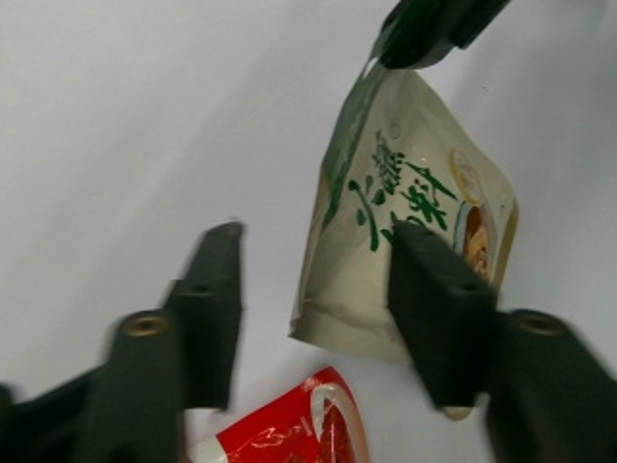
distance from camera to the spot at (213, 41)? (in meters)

Looks like 0.278 meters.

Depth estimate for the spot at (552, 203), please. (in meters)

Looks like 0.245 meters.

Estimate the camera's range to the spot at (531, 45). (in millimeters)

That's 289 millimeters.

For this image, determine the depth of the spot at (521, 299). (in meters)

It's about 0.222 meters away.

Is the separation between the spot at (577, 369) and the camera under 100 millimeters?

yes

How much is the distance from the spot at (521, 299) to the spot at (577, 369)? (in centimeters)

I get 17.6 centimeters.

